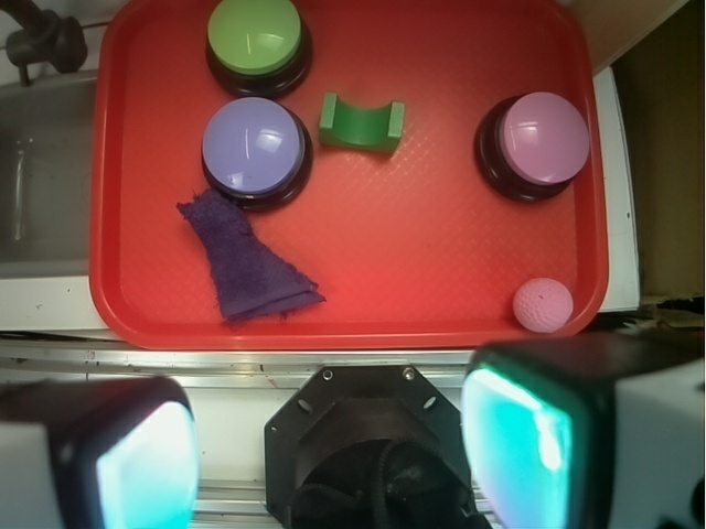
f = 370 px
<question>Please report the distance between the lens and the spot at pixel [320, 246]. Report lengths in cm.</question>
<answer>approximately 30.0 cm</answer>
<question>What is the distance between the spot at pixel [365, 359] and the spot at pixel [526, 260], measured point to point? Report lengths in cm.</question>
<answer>approximately 16.0 cm</answer>
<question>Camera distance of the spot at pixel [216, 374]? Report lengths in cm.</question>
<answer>approximately 29.2 cm</answer>
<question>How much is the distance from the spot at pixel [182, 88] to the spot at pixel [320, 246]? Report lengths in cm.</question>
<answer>approximately 18.1 cm</answer>
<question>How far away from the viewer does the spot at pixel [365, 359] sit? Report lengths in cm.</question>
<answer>approximately 29.2 cm</answer>
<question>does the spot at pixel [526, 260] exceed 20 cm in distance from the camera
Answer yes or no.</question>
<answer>yes</answer>
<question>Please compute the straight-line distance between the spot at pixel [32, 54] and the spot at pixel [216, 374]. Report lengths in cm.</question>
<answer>approximately 31.1 cm</answer>
